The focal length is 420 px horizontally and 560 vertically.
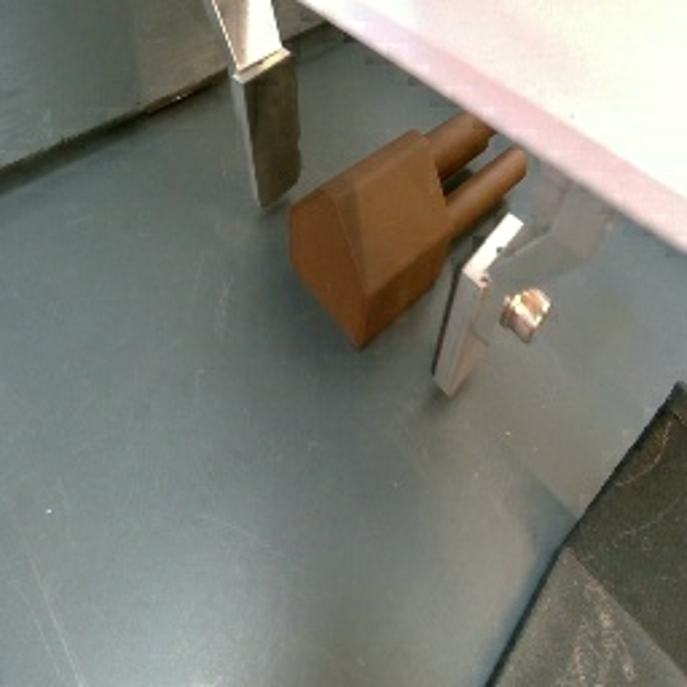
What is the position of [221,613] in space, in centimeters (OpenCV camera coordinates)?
(-2.8, 5.0, 10.2)

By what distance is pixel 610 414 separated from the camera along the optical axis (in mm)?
136

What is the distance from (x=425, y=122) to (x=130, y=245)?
0.477ft

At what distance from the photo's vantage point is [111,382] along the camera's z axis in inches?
5.10

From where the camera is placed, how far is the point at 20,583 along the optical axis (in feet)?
0.334

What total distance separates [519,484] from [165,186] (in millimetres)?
158

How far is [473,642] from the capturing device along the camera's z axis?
0.335 feet

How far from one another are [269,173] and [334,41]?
125 millimetres

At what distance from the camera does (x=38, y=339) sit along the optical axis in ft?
0.444

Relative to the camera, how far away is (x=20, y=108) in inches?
6.43

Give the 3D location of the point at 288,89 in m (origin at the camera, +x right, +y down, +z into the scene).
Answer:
(-0.016, -0.065, 0.142)

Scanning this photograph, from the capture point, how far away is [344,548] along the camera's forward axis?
0.363 feet

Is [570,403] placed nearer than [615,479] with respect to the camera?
No

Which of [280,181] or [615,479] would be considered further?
[280,181]

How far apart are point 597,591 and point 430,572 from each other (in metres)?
0.040

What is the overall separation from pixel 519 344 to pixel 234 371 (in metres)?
0.098

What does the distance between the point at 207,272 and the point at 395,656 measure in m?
0.112

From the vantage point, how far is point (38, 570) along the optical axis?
0.340 feet

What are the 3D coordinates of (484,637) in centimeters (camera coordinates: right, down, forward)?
(3.7, 5.5, 10.3)

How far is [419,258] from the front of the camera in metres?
0.136

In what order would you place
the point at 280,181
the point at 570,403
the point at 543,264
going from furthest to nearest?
the point at 280,181 > the point at 570,403 > the point at 543,264

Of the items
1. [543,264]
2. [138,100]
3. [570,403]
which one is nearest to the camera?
[543,264]

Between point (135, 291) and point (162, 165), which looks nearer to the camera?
point (135, 291)
